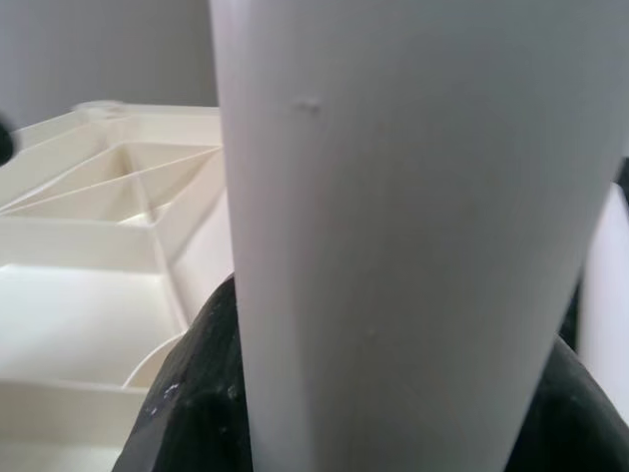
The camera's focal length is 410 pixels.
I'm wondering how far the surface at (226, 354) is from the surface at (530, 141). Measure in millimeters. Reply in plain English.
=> Straight-line distance, the surface at (530, 141) to the surface at (226, 354): 50 millimetres.
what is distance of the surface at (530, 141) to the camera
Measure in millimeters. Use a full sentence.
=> The surface at (530, 141) lies at roughly 45 millimetres from the camera.
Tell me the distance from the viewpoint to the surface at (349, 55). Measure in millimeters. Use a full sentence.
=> Measured from the camera, the surface at (349, 55) is 41 millimetres away.
